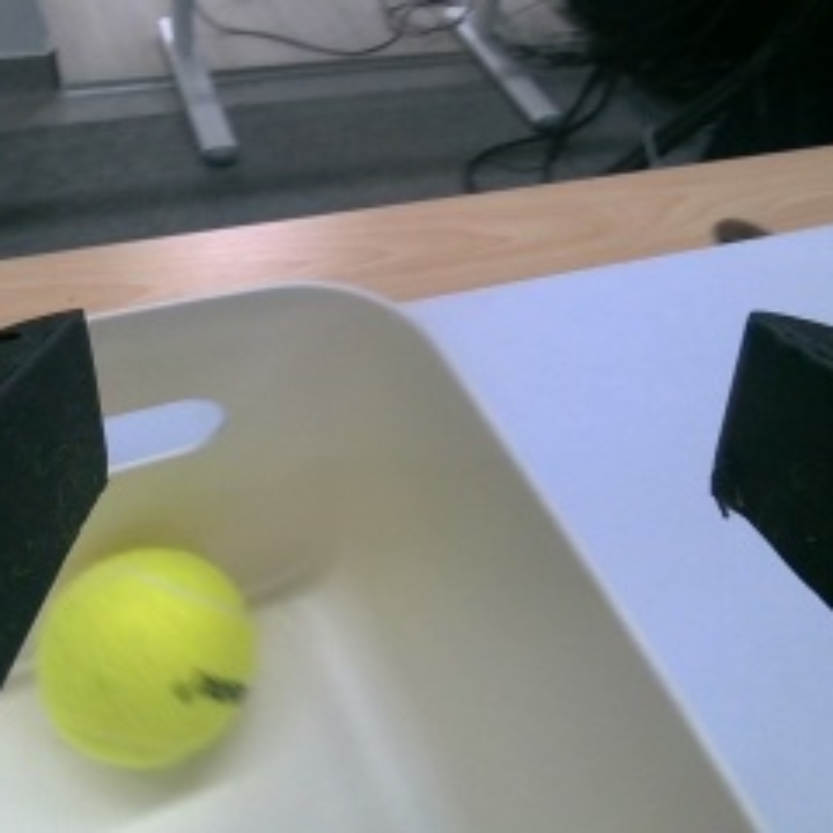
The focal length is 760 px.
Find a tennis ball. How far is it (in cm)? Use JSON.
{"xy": [147, 640], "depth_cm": 21.7}
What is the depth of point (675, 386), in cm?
39.4
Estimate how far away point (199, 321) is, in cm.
19.1
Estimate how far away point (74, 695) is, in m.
0.22
